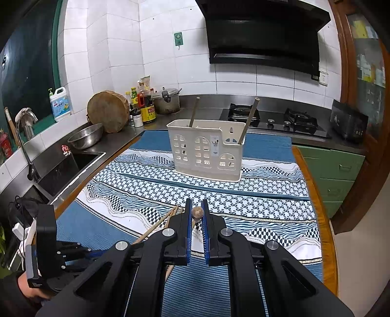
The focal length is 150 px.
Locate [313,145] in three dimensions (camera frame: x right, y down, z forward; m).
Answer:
(0.670, -0.113, 0.642)

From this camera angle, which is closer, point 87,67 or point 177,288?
point 177,288

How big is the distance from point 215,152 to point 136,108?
0.80m

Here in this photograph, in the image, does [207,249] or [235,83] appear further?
[235,83]

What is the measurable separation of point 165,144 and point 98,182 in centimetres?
31.0

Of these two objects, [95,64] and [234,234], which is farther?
[95,64]

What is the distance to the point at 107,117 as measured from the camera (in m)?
0.86

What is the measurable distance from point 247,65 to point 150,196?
1.16 m

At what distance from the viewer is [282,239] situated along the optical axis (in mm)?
229

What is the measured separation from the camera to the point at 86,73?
0.79m

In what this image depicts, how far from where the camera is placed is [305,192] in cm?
29.8

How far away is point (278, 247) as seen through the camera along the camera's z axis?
0.202ft

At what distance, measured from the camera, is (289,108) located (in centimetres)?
89.9

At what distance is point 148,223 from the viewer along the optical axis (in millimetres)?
305

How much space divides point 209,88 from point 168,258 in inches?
50.09

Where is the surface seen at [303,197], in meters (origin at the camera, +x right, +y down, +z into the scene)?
(0.268, 0.078, 0.289)

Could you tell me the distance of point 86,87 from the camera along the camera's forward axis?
2.762 ft
